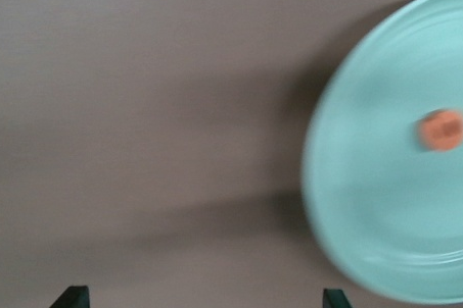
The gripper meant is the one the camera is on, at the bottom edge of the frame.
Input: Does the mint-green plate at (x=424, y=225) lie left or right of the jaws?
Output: Right
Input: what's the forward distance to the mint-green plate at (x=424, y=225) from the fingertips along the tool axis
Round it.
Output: 4 in
